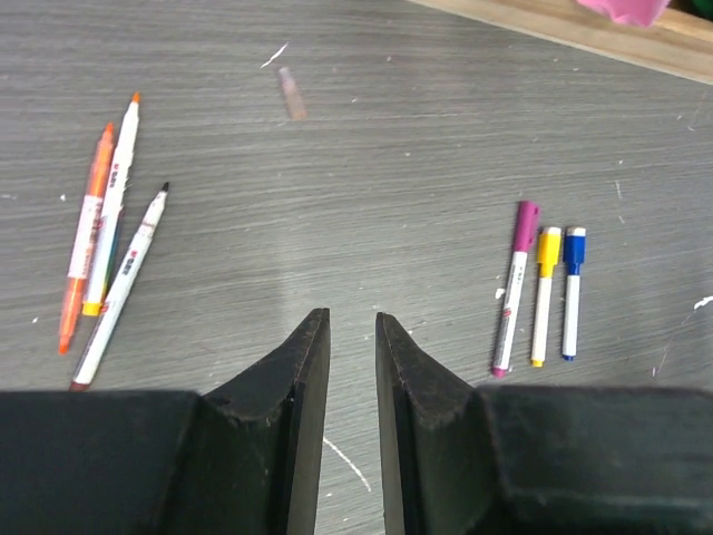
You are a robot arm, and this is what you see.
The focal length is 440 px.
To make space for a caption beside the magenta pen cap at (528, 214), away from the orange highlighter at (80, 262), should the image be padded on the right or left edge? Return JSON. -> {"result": "right"}
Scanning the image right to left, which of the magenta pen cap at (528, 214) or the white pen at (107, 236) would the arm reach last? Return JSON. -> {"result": "the white pen"}
